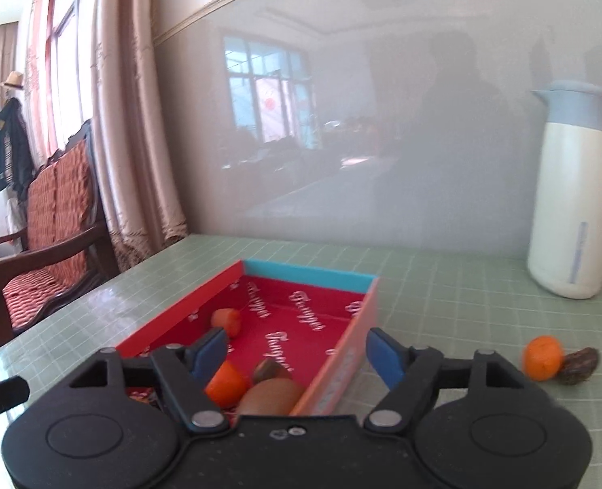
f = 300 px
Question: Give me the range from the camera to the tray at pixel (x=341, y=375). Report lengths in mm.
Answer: 210 mm

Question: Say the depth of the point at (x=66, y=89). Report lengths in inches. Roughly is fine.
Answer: 46 in

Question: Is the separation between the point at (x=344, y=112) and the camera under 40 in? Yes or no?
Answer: yes

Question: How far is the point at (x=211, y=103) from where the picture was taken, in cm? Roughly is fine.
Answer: 60 cm

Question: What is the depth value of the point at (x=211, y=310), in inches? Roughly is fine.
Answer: 12 in

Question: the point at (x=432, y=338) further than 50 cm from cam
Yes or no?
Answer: no

